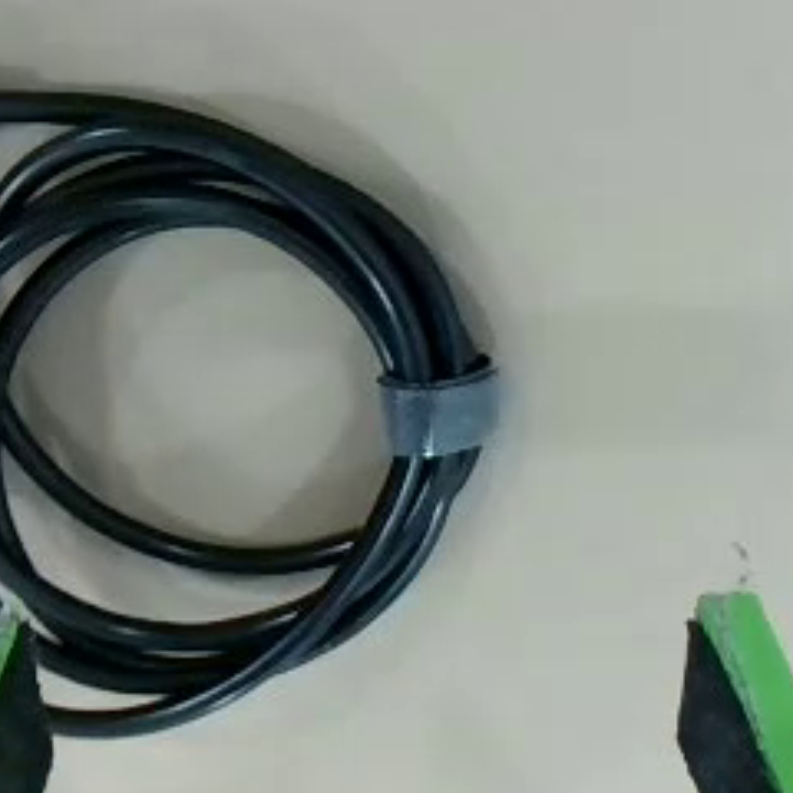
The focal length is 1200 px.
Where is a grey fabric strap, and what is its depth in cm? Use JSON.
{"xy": [437, 417], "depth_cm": 20.7}
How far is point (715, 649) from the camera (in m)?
0.125
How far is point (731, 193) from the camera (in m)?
0.215
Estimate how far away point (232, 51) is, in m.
0.209
